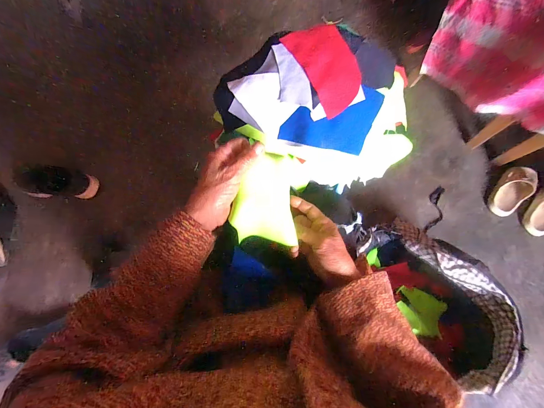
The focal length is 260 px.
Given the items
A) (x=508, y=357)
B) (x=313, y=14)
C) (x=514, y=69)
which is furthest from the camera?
(x=313, y=14)

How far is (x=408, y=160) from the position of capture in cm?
104.6

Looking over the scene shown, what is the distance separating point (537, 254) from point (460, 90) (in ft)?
1.964

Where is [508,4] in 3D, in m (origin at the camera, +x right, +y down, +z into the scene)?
(0.623, -0.524, 0.685)

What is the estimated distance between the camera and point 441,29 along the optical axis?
0.840m

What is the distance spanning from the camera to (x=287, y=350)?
0.302 meters

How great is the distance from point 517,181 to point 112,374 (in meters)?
1.177

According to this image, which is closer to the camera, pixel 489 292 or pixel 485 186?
pixel 489 292

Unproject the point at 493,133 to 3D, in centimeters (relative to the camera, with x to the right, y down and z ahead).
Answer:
(73.1, -23.5, 86.0)

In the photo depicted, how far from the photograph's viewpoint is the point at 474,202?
89.2 centimetres

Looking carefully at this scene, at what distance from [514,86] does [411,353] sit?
2.803 feet

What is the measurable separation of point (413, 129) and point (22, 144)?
1.450 m

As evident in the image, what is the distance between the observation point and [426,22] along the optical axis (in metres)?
1.036

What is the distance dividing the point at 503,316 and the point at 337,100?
65.5 centimetres

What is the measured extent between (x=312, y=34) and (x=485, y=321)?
77.3 centimetres

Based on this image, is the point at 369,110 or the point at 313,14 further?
the point at 313,14

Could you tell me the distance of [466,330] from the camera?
2.272 feet

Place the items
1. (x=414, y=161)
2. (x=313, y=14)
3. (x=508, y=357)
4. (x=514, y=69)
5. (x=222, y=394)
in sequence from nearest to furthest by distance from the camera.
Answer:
(x=222, y=394)
(x=508, y=357)
(x=514, y=69)
(x=414, y=161)
(x=313, y=14)

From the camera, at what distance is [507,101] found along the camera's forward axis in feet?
2.387

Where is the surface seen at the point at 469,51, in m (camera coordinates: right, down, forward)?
(0.619, -0.477, 0.816)

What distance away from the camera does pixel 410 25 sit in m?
1.085

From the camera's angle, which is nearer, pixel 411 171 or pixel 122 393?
pixel 122 393

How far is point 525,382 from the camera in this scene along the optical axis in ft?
2.396
